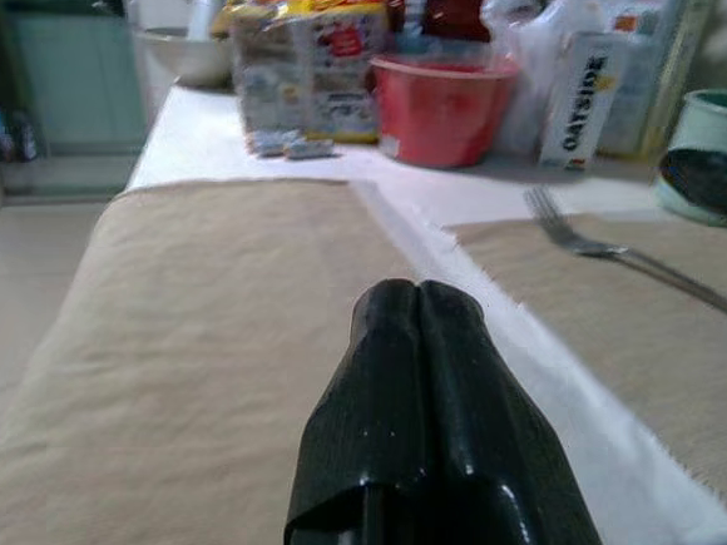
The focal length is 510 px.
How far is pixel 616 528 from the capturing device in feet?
0.514

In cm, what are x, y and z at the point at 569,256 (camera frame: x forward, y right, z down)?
(31.5, 12.9, -1.0)

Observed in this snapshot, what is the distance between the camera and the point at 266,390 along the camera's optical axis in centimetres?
20.1

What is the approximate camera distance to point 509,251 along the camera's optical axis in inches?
12.55

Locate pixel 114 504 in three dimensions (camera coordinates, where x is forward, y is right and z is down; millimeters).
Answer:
(154, -75, 70)

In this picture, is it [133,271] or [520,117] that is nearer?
[133,271]

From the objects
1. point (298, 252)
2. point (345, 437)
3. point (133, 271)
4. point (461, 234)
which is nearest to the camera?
point (345, 437)

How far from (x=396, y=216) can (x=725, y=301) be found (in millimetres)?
202

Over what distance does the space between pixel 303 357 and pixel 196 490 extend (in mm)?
72

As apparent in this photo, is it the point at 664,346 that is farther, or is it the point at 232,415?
the point at 664,346

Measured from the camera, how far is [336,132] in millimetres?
504

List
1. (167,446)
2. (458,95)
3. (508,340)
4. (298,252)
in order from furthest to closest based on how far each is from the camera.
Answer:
1. (458,95)
2. (298,252)
3. (508,340)
4. (167,446)

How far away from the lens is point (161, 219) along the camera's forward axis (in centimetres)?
32.8

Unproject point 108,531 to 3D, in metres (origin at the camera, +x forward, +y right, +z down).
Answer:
(0.147, -0.073, 0.074)

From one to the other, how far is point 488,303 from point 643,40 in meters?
0.347

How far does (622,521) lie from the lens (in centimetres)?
15.9

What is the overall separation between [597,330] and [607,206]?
182 mm

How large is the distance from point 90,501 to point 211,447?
3.7cm

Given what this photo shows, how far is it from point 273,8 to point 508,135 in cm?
24.7

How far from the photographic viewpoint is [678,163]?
1.110ft

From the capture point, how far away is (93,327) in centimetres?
22.7

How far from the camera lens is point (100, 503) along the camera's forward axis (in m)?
0.154

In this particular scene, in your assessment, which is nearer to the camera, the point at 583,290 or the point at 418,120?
the point at 583,290
